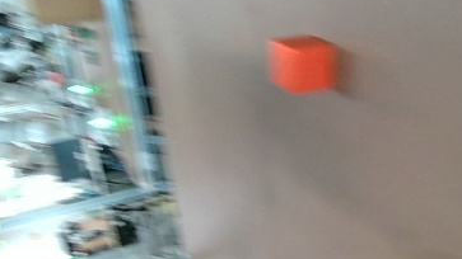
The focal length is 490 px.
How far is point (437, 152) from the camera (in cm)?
41.9
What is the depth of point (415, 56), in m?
0.412
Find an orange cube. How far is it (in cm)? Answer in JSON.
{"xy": [302, 60], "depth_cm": 51.5}
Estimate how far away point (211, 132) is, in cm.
100.3
